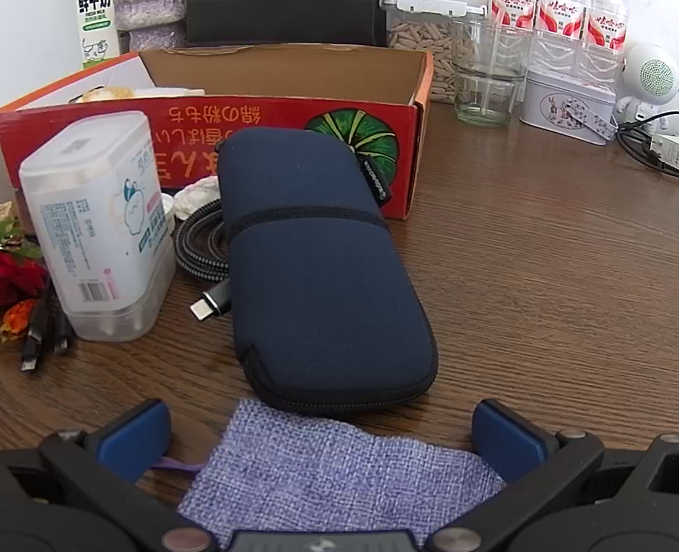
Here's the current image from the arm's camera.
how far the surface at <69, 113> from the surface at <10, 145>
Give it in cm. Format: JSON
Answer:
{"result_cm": 8.4}
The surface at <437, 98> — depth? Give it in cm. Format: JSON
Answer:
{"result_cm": 50.4}
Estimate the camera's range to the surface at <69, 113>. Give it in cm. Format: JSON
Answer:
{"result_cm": 26.0}
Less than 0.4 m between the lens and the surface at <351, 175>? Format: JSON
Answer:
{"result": true}
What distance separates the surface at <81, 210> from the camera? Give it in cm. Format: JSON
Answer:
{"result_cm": 14.5}
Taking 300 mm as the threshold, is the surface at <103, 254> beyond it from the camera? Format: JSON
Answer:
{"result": false}
